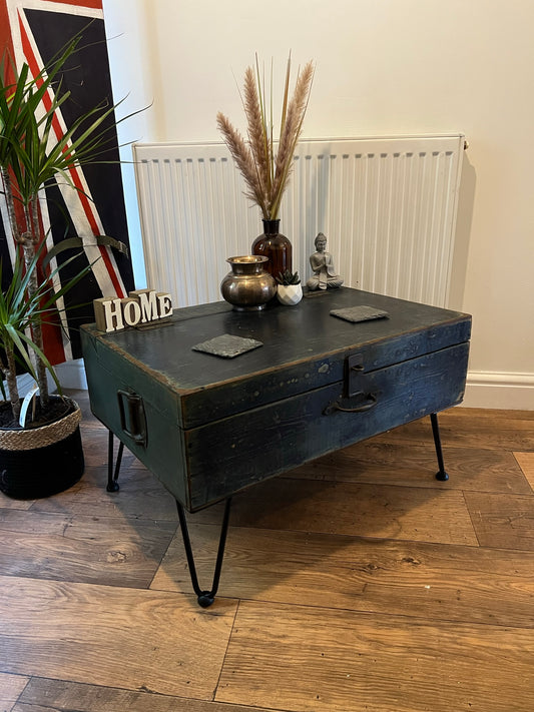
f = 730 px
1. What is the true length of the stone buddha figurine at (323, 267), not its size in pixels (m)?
Roughly 0.138 m.
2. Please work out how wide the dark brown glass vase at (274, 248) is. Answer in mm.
Roughly 95 mm.
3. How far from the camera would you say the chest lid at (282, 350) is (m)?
Roughly 1.410 m.
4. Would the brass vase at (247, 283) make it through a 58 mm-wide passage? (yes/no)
No.
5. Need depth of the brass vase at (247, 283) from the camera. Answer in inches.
Roughly 63.9 in.
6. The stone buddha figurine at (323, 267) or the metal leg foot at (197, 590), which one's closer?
The metal leg foot.
